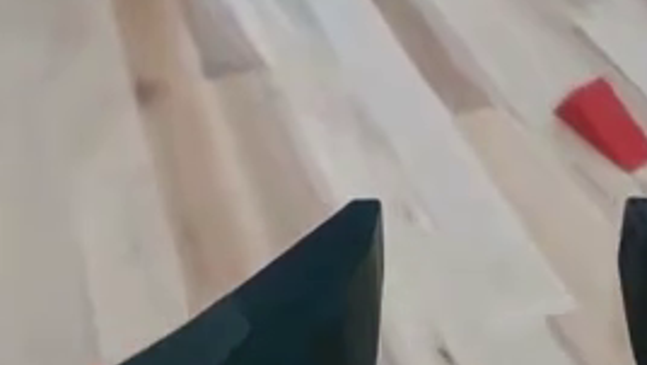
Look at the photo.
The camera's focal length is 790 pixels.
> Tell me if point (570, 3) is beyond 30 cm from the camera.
yes
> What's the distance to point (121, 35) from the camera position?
54.5 cm
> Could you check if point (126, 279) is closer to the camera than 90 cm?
yes
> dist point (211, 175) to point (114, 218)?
5.5 cm
